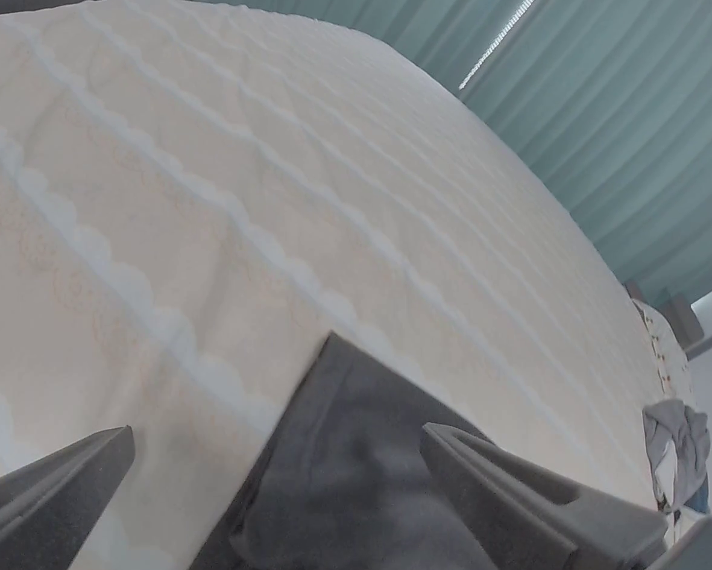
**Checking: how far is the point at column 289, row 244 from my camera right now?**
It's about 7.3 inches away.

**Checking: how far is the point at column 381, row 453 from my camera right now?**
It's about 5.6 inches away.

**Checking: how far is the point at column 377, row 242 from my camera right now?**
It's about 9.5 inches away.

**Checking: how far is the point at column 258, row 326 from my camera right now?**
It's about 5.8 inches away.

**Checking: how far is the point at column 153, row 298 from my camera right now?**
It's about 4.6 inches away.

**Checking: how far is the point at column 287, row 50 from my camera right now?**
It's about 15.5 inches away.

